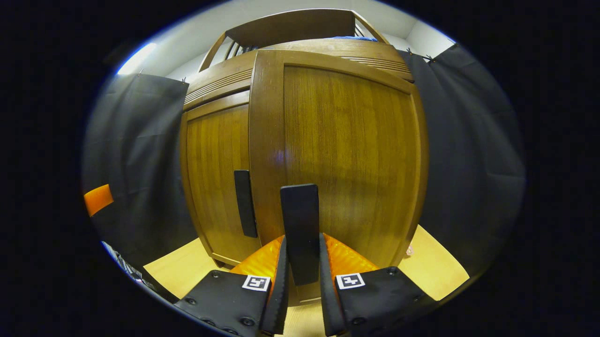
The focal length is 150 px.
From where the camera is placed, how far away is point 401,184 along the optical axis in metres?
0.196

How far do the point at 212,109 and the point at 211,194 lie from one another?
22.6 cm

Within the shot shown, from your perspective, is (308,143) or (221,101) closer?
(308,143)

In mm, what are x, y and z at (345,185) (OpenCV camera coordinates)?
(53, 18, 173)

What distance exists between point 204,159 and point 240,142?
0.115 meters

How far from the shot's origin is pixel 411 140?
7.35 inches

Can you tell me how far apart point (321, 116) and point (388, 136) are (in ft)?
0.337

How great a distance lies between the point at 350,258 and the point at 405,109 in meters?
0.241

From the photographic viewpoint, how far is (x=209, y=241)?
360 mm

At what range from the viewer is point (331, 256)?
0.302 ft

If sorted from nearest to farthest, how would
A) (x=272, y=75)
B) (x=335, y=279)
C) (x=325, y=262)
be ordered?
(x=335, y=279)
(x=325, y=262)
(x=272, y=75)

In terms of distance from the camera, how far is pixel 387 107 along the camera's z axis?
6.65 inches

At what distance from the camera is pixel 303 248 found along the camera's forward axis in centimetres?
11.3

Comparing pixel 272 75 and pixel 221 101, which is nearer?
pixel 272 75

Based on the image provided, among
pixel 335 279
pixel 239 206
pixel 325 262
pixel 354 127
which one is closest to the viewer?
pixel 335 279

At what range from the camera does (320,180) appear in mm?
163

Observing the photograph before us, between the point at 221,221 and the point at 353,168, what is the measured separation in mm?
332

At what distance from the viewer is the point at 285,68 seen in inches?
5.33

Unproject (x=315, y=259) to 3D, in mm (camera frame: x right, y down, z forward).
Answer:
(13, 89, 114)

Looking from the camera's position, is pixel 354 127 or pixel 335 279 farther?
pixel 354 127

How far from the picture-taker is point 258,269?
0.250 feet

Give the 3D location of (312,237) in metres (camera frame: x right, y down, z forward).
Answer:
(0.010, 0.062, 0.114)

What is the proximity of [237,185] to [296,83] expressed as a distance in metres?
0.198
